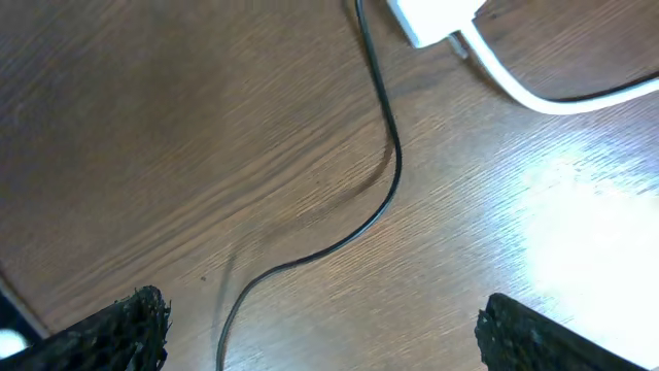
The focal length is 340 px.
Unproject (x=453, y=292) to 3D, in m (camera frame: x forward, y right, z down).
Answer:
(0.275, 0.105, 0.089)

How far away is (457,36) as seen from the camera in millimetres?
233

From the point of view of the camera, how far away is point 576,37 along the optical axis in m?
0.228

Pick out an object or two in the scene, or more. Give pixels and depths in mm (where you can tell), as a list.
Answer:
- white plug [427,19]: 211 mm
- thick white cord [548,106]

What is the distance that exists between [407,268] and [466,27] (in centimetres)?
18.3

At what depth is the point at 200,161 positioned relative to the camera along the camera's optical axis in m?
0.269

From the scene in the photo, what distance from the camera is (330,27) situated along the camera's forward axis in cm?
24.0

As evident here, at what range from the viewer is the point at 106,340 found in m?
0.071

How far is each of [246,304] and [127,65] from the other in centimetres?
21.8

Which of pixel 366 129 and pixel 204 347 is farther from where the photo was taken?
pixel 204 347

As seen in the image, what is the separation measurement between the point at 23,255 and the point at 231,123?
235mm

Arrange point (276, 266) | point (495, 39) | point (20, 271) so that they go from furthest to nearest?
point (20, 271) > point (276, 266) > point (495, 39)

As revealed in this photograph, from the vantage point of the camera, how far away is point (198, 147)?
26.7 centimetres

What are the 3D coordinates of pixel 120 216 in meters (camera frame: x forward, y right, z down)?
(0.286, -0.177, 0.028)

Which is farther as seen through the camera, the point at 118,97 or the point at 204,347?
the point at 204,347

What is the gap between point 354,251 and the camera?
0.274 meters

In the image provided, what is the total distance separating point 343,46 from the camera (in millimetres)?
242

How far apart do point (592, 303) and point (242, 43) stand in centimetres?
34.3
